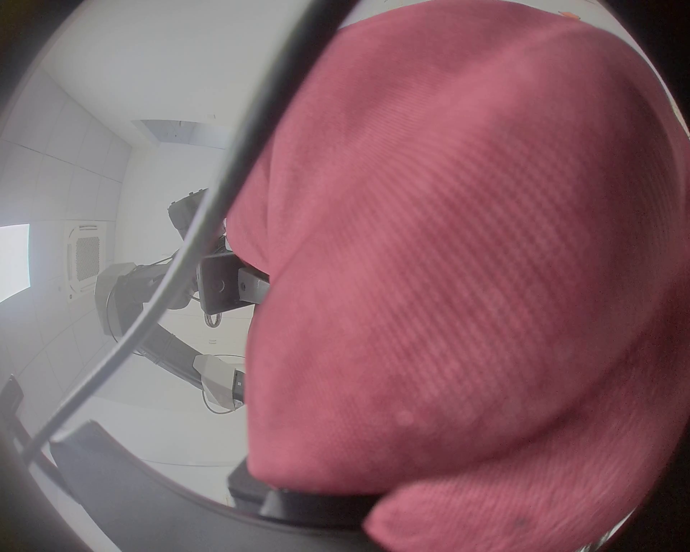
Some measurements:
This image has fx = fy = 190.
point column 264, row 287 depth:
0.123 m
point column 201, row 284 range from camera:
0.127 m
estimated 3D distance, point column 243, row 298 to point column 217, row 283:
0.025 m
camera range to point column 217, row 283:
0.135 m
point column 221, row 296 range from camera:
0.139 m
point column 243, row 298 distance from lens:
0.143 m
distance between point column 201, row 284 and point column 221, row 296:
0.019 m
